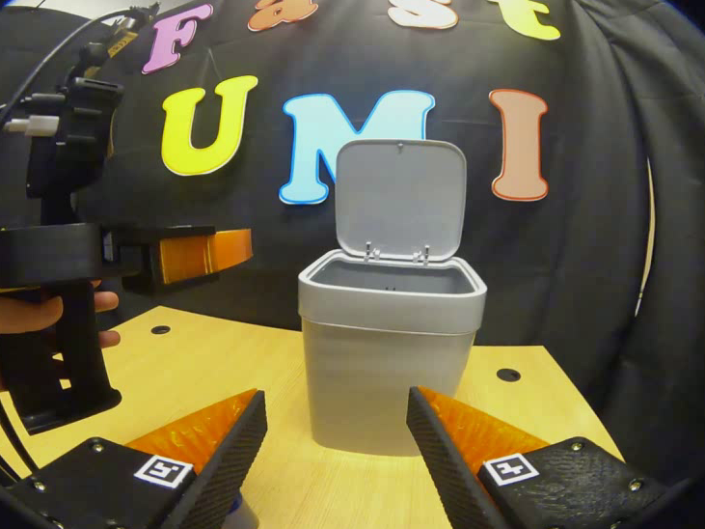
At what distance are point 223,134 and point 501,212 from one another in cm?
69.6

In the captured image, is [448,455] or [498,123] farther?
[498,123]

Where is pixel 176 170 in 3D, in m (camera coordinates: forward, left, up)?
(0.680, 0.464, 0.283)

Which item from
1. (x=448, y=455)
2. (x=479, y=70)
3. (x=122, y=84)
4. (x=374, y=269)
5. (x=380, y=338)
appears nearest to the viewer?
(x=448, y=455)

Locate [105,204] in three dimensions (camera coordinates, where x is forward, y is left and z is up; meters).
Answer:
(0.743, 0.802, 0.224)

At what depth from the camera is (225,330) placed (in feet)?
2.342

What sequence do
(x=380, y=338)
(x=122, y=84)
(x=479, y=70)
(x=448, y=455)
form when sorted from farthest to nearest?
(x=122, y=84) → (x=479, y=70) → (x=380, y=338) → (x=448, y=455)

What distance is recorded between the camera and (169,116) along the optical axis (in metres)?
0.646

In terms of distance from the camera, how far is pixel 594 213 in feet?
1.917

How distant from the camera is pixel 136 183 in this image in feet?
2.337

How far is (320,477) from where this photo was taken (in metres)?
0.304

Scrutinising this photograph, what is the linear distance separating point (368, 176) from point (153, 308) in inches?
31.75

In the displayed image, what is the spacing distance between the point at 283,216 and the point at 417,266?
370 millimetres

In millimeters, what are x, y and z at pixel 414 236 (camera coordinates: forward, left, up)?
(468, -96, 48)

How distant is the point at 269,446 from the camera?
1.159 feet

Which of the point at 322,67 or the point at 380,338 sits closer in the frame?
the point at 380,338

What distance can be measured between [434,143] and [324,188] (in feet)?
1.024

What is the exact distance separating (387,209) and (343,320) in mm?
228

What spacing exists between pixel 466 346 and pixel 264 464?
31.2 cm

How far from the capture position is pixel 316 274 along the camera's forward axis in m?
0.382

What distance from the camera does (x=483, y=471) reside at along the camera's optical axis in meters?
0.068

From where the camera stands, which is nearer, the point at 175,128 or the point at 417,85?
the point at 417,85

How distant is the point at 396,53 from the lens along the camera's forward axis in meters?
0.561
